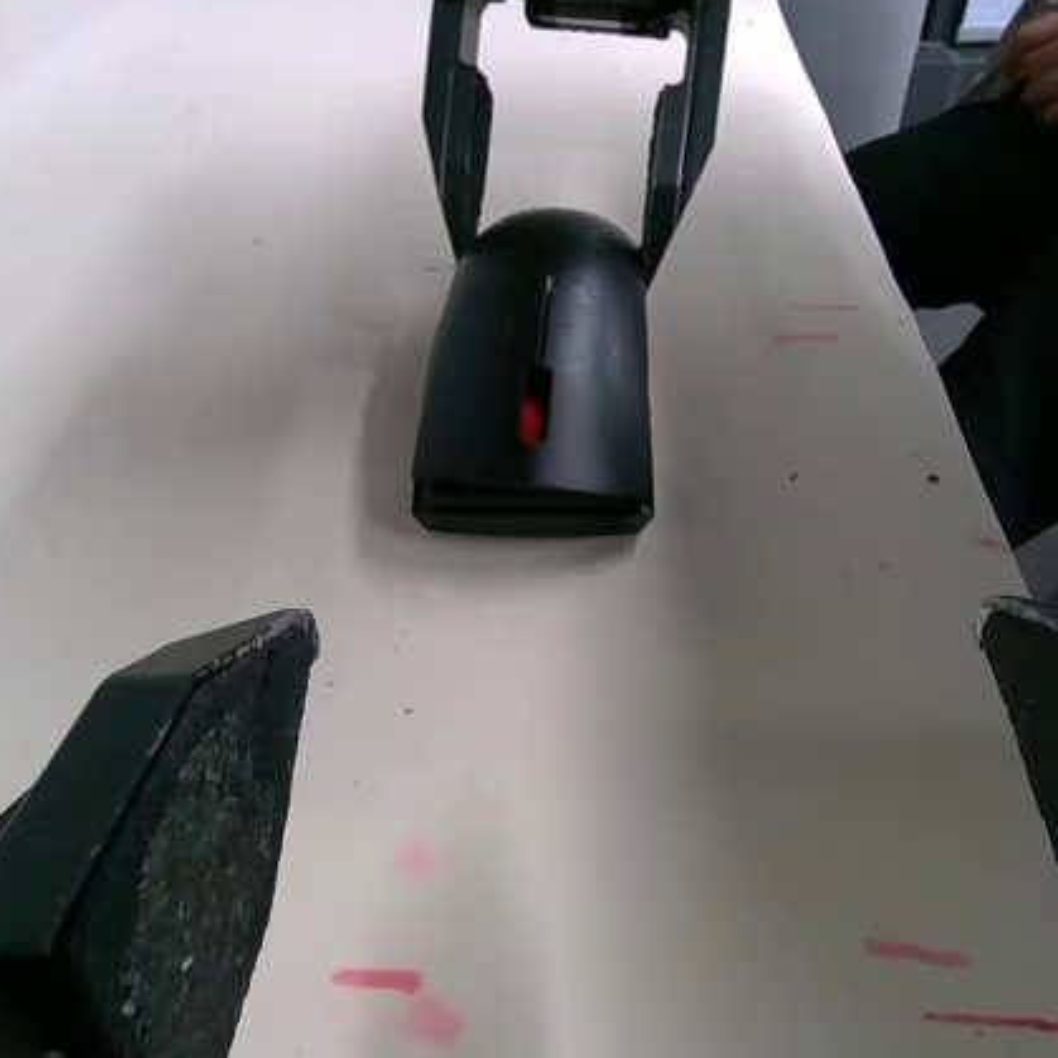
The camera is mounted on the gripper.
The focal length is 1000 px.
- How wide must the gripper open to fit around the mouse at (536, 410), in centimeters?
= 5.4
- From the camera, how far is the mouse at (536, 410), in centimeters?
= 23.0
